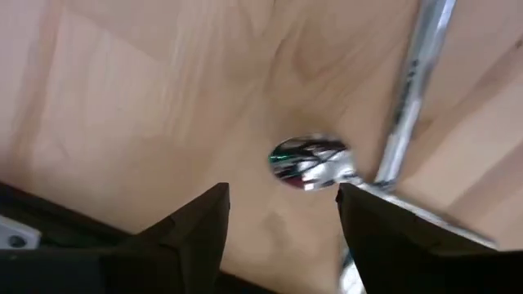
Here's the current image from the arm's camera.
Q: the depth at the spoon bowl near (310, 162) (inches)? Round it. Say it as you would aloud.
A: six inches
Q: Before grasping the spoon bowl near (310, 162), does the gripper need to go left? (yes/no)
A: no
